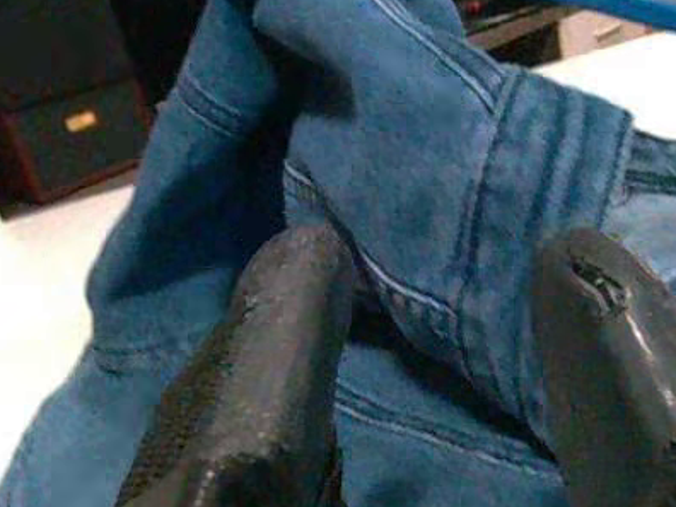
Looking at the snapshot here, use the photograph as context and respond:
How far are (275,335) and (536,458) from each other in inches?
4.91

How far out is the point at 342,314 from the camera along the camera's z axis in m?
0.09

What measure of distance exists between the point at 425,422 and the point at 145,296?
15.0 centimetres

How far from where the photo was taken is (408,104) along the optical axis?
18.5cm

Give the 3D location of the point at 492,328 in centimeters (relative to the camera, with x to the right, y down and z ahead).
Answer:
(3.9, 1.9, 17.2)

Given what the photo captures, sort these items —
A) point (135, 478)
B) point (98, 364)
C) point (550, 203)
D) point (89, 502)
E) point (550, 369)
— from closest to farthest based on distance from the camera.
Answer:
point (135, 478) → point (550, 369) → point (550, 203) → point (89, 502) → point (98, 364)

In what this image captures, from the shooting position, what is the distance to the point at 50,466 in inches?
9.46

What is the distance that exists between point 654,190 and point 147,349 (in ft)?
0.81

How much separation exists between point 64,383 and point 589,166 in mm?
226

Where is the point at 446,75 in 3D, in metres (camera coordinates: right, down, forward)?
(0.029, -0.047, 0.182)

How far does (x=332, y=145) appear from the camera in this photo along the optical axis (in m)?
0.21

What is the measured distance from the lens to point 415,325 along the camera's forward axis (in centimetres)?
18.7

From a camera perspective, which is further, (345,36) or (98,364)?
(98,364)

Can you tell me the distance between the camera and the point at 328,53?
207 millimetres

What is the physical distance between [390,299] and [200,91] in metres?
0.12

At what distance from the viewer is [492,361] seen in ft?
0.57

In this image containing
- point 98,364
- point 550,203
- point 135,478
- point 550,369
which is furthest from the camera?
point 98,364

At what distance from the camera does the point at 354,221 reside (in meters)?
0.20

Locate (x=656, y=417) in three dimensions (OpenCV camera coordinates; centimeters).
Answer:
(2.9, 1.5, 6.1)

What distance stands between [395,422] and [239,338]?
137 millimetres

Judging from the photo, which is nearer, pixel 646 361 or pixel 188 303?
pixel 646 361

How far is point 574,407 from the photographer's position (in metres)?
0.08

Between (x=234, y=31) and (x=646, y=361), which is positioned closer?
(x=646, y=361)
